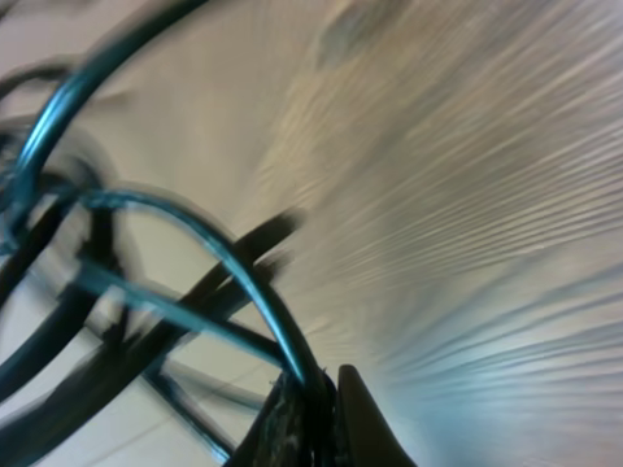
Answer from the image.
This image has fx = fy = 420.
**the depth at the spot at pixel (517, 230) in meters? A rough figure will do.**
0.19 metres

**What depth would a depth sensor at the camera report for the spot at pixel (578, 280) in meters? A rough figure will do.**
0.17 metres

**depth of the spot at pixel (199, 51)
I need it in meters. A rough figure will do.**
0.42 metres

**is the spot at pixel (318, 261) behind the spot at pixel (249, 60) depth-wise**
yes

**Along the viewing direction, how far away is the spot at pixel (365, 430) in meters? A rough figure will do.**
0.06 metres

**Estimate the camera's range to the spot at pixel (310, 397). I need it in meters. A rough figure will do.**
0.08 metres

